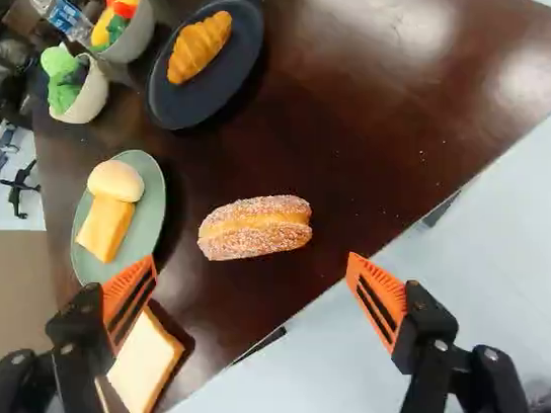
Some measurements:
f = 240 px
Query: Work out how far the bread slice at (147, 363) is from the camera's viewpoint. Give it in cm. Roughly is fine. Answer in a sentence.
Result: The bread slice at (147, 363) sits 30 cm from the camera.
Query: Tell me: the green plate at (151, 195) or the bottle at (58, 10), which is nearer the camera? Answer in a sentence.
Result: Between the green plate at (151, 195) and the bottle at (58, 10), the one that comes first in depth is the green plate.
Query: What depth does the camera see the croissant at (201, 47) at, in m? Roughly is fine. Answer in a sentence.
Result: The range from the camera to the croissant at (201, 47) is 0.38 m.
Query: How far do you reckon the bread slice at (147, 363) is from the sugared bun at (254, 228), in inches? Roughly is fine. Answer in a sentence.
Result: Measured point to point, the bread slice at (147, 363) and the sugared bun at (254, 228) are 9 in apart.
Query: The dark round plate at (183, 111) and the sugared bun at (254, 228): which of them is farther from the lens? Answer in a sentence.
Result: Between the dark round plate at (183, 111) and the sugared bun at (254, 228), the greater distance from the camera belongs to the dark round plate.
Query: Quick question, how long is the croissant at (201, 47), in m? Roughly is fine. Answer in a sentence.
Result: From one end to the other, the croissant at (201, 47) is roughly 0.14 m.
